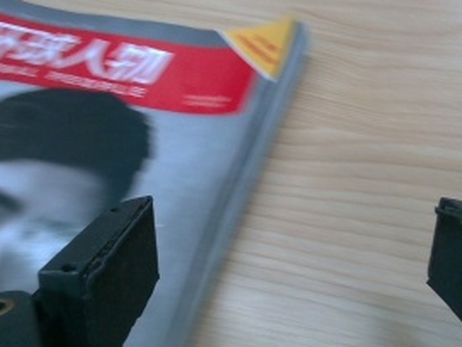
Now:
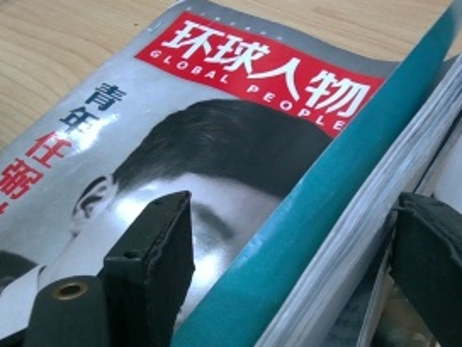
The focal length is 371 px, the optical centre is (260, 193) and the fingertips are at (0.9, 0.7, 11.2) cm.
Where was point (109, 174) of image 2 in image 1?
out of view
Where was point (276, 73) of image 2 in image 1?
[82, 58]
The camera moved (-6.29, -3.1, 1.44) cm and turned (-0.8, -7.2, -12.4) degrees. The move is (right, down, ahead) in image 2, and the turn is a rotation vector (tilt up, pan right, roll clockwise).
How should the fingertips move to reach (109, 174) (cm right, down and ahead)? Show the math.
In image 1: out of view, so can't triangulate
Depth ≈ 16.7 cm
Right of the camera = (x − centre x) × depth ÷ focal length = (109 − 260) × 16.7 ÷ 371 = -6.8 cm
Down from the camera = (y − centre y) × depth ÷ focal length = (174 − 193) × 16.7 ÷ 371 = -0.9 cm
From the fingertips = (right, down, depth) − fingertips = (-6.8, -0.9, 16.7) − (0.9, 0.7, 11.2) = (-7.7, -1.6, 5.5) cm
Would the fingertips close on that exact spot? no
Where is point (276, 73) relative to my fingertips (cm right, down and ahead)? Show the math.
In image 1: (82, 58)
Lens distortion: small
With the camera's turn undone = (82, 58) rotated by (0.8, 7.2, 12.4) degrees = (167, 29)
Parallax in x = 167 − 276 = -109 px
Pixels from centre = 167 − 260 = -93 px
Depth = (focal length × move right − pixels from centre × move ahead) ÷ parallax = (371 × (-6.29) − (-93) × 1.44) ÷ (-109) = (-2333.59 − (-133.92)) ÷ (-109) = -2199.67 ÷ (-109) = 20.2 cm
Right of the camera = (x − centre x) × depth ÷ focal length = (276 − 260) × 20.2 ÷ 371 = 0.9 cm
Down from the camera = (y − centre y) × depth ÷ focal length = (73 − 193) × 20.2 ÷ 371 = -6.5 cm
From the fingertips = (right, down, depth) − fingertips = (0.9, -6.5, 20.2) − (0.9, 0.7, 11.2) = (0.0, -7.2, 9.0) cm
Would the fingertips close on that exact spot? no
